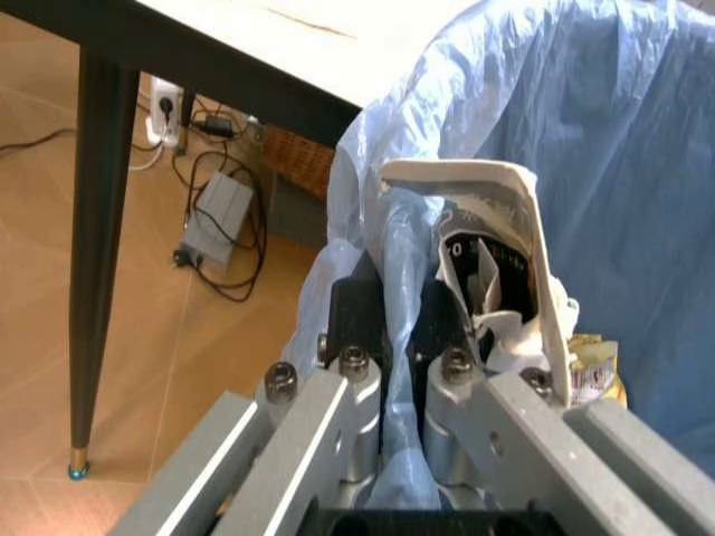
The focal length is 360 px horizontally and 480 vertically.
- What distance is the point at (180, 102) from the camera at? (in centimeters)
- 106.9 centimeters
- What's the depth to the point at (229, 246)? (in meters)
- 1.032 meters
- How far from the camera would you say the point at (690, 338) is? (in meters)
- 0.187 meters
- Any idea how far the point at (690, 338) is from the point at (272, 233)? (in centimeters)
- 109.0 centimeters
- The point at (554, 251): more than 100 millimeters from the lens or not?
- Yep
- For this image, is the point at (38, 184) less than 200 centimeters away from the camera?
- Yep
